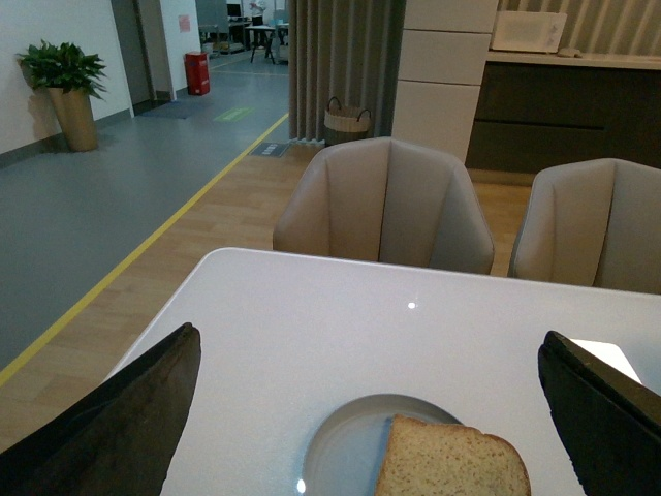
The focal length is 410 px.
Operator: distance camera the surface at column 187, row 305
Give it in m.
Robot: 0.695 meters
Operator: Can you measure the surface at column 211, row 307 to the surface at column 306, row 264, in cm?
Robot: 21.8 centimeters
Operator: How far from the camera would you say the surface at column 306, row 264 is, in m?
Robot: 0.833 meters
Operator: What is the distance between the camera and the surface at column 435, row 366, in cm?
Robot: 57.6 centimeters
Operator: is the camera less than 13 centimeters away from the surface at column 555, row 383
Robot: Yes
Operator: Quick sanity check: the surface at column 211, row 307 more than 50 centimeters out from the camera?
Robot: Yes
